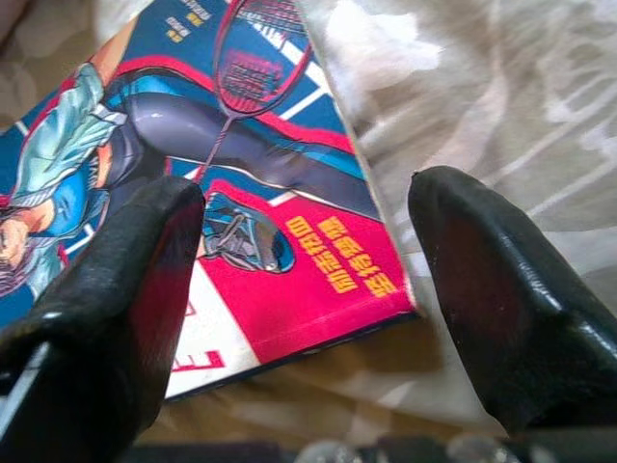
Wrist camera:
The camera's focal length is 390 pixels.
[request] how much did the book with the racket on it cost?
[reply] i can't tell what it cost just from the photo.
[request] what is distance of the book at (260, 183) to the camera
Roughly is fine.
[reply] Estimated at 12 centimetres.
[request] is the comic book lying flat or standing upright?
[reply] lying flat
[request] Is point (72, 206) nearer the camera than point (277, 370), or is it the reverse?
[reply] Point (277, 370) is nearer the lens.
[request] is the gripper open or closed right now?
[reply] it's open
